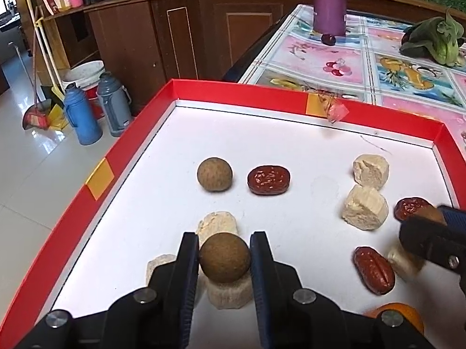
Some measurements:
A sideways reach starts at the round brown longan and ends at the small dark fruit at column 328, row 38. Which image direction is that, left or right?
right
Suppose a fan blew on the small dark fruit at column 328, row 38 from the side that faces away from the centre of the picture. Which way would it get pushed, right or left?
left
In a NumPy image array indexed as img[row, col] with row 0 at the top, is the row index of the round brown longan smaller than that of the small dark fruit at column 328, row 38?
no
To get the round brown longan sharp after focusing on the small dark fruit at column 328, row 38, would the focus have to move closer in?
yes
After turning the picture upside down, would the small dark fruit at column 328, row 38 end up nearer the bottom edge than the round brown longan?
yes
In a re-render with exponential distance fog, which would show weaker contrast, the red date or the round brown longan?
the red date
